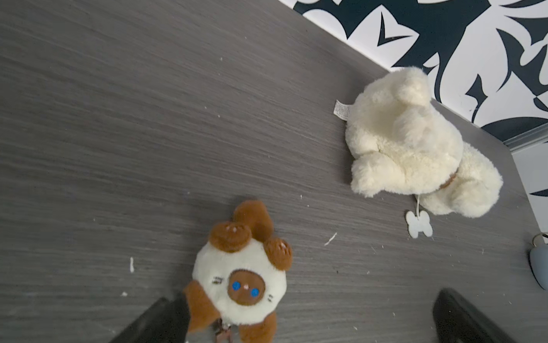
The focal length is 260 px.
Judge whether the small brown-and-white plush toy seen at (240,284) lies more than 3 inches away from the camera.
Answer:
Yes
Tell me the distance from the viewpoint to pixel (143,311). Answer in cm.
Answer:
20.1 centimeters
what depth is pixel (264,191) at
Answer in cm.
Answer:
27.6 centimeters
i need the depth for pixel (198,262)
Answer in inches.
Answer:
8.0 inches
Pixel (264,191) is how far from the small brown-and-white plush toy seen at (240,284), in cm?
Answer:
9.9 centimeters
